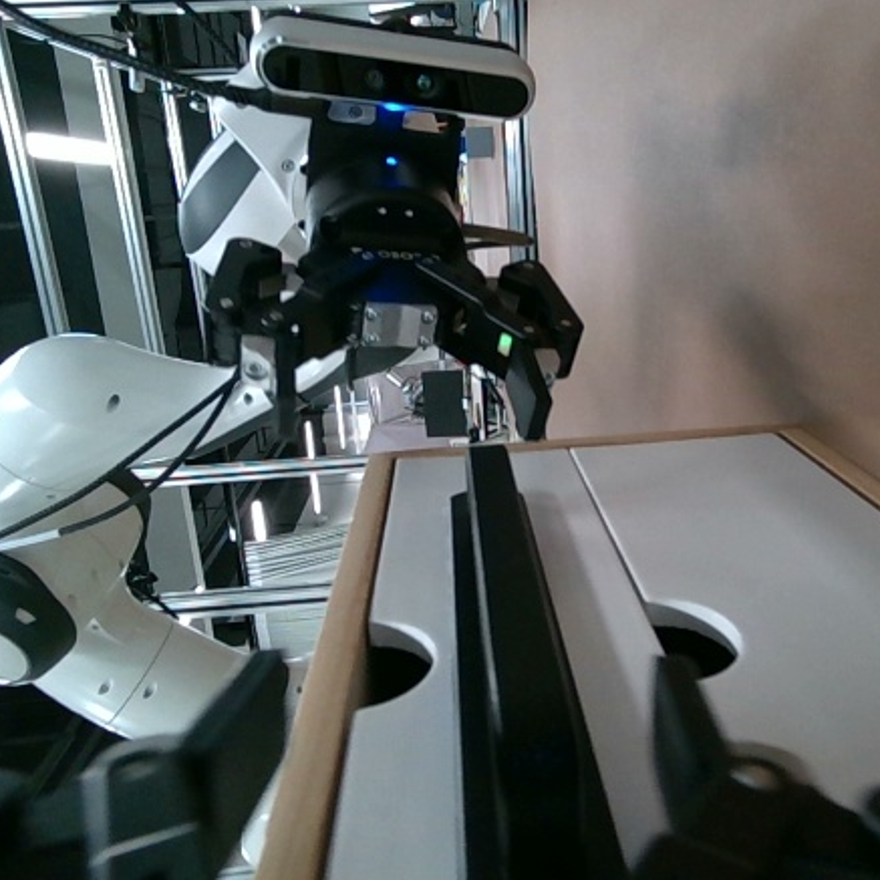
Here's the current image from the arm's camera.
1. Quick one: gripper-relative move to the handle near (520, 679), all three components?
Right by 1.0 centimetres / up by 1.1 centimetres / back by 2.1 centimetres
